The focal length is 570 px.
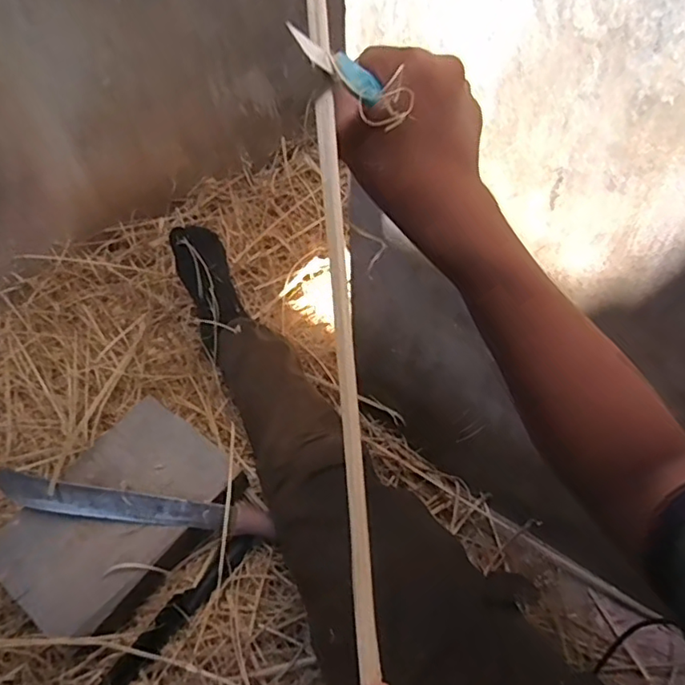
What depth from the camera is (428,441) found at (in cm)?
87.0

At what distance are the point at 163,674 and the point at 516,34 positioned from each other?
0.747m

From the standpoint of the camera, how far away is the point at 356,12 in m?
0.483

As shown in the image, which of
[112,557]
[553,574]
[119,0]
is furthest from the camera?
[119,0]

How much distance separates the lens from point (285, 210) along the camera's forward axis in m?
1.247

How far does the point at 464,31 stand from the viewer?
1.439 feet

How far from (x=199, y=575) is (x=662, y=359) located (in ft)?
1.930

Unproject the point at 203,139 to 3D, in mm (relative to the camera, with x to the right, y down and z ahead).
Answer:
(-291, -427, 1180)

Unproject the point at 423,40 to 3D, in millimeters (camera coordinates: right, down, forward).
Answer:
(67, -249, 462)

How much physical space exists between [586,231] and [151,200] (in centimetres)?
91.1

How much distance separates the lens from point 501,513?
854 millimetres

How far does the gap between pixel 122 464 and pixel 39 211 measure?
503 mm

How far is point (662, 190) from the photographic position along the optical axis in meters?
0.421

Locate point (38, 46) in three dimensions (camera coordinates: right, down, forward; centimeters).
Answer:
(-45.4, -44.3, 84.2)

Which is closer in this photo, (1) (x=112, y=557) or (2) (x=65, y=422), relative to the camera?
(1) (x=112, y=557)

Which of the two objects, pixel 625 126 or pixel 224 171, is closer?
pixel 625 126

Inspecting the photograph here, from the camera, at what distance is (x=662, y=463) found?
35.3cm

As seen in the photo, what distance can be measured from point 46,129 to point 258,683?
2.849ft

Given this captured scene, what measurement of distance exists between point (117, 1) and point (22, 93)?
21.8cm

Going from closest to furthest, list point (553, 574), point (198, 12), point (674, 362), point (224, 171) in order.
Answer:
1. point (674, 362)
2. point (553, 574)
3. point (198, 12)
4. point (224, 171)

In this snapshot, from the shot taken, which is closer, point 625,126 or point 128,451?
point 625,126

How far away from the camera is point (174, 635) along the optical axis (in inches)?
26.81

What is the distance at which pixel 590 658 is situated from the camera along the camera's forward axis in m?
0.721
